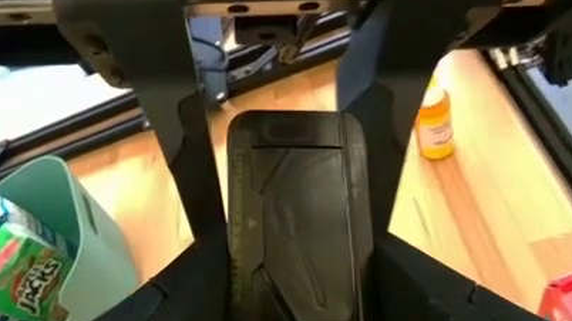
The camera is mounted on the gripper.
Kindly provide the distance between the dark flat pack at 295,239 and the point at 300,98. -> 49.9 cm
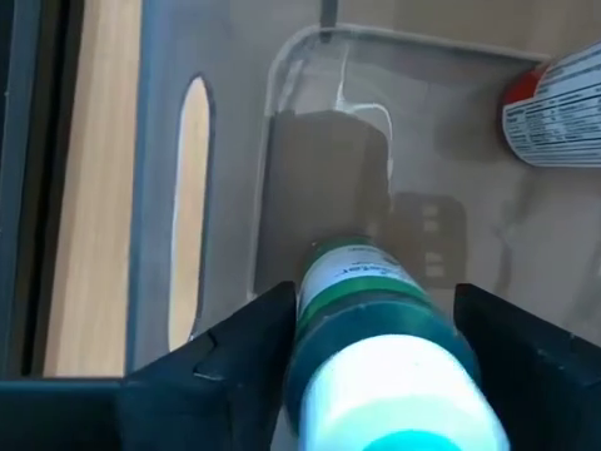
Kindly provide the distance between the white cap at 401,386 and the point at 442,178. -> 10.5 cm
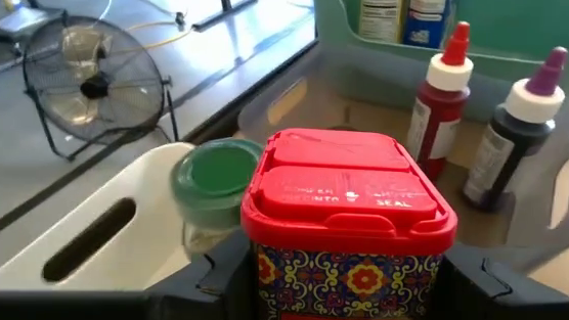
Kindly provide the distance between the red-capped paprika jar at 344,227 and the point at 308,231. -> 0.7 cm
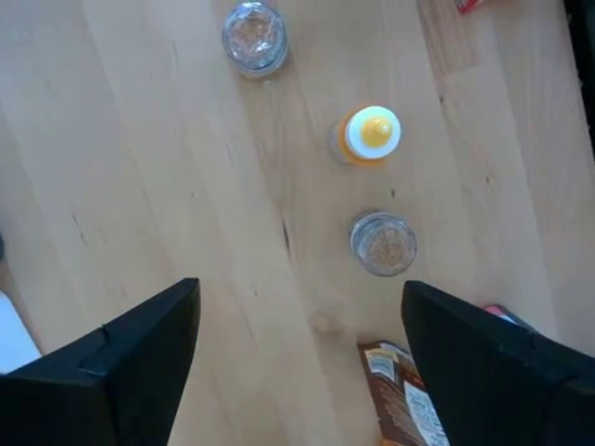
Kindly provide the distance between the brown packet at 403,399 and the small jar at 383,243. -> 10.5 cm
